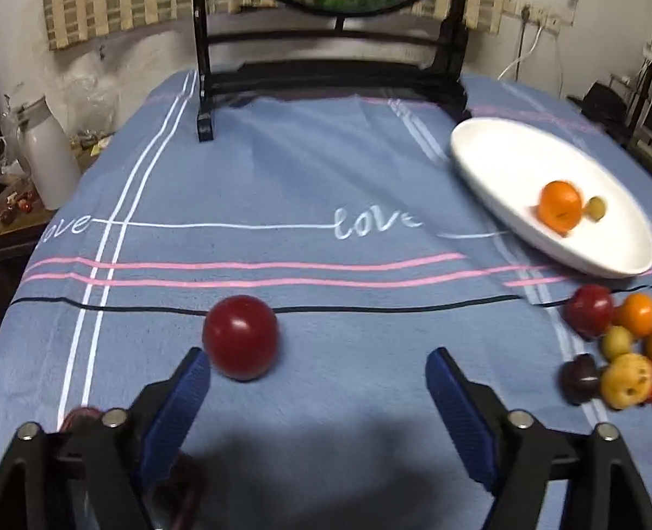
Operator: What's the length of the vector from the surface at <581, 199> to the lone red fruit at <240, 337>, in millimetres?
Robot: approx 286 mm
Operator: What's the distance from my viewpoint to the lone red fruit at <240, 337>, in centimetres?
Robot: The camera is 14.5 cm from the lone red fruit at <240, 337>.
